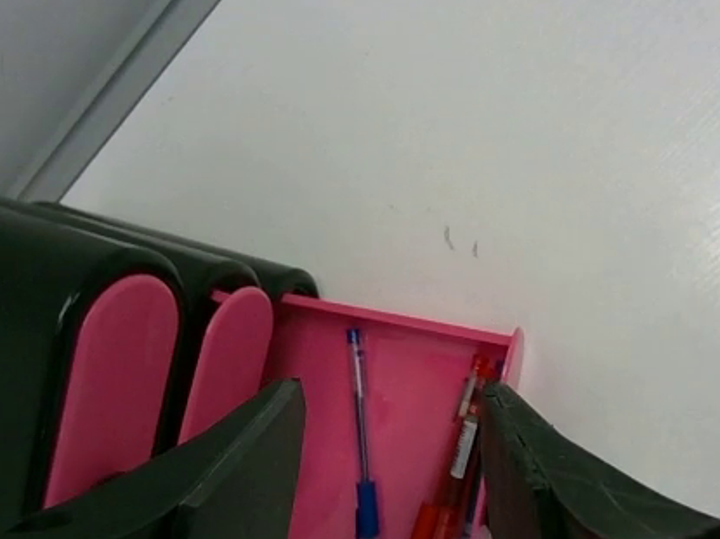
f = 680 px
the blue pen seen at (361, 451) depth value	37 centimetres.
depth reading for point (710, 279)	31 centimetres.
point (51, 401) camera range	24 centimetres.
